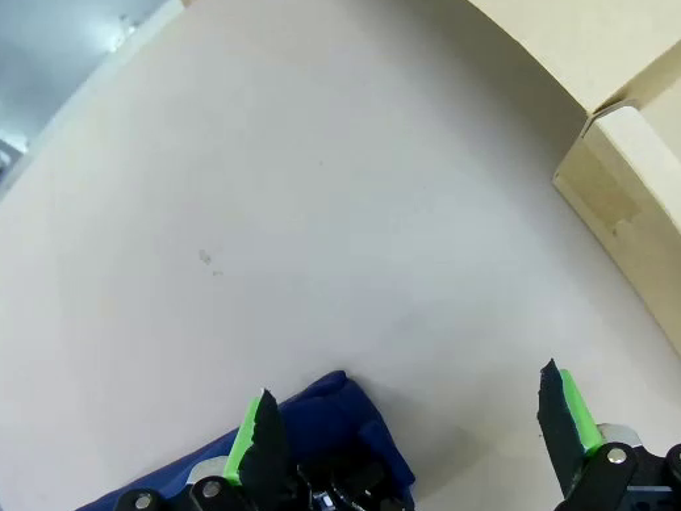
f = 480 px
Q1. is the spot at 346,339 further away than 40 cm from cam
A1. No.

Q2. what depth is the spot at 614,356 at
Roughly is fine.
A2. Approximately 21 cm.

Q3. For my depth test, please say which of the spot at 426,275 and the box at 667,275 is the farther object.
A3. The spot at 426,275.

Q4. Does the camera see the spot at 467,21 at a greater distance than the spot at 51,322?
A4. No.

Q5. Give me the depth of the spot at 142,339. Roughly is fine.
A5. Approximately 27 cm.

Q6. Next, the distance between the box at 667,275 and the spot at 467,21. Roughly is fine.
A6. Approximately 18 cm.

